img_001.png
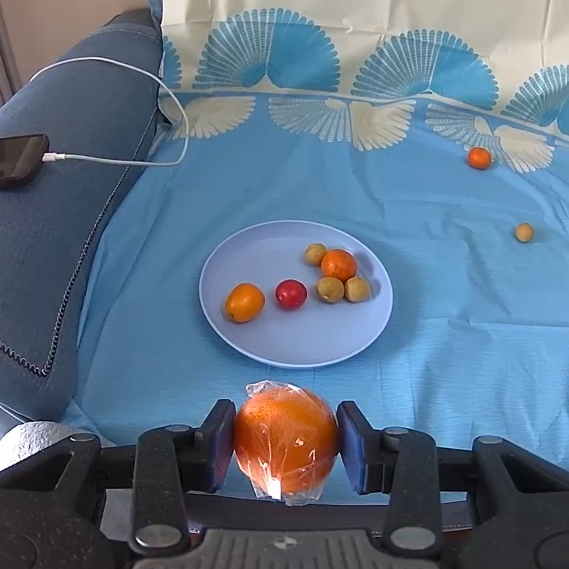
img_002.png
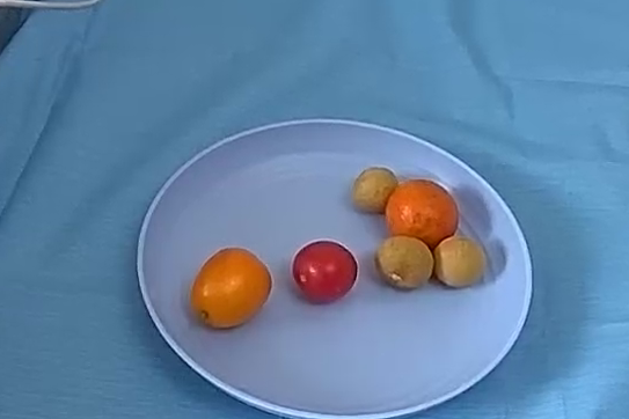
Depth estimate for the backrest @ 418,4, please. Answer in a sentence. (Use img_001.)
Relative to the camera, the backrest @ 418,4 sits at a depth of 60.5 centimeters.
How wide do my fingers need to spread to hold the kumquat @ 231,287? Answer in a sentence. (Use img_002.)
The physical width of the kumquat @ 231,287 comes out to 4.1 centimeters.
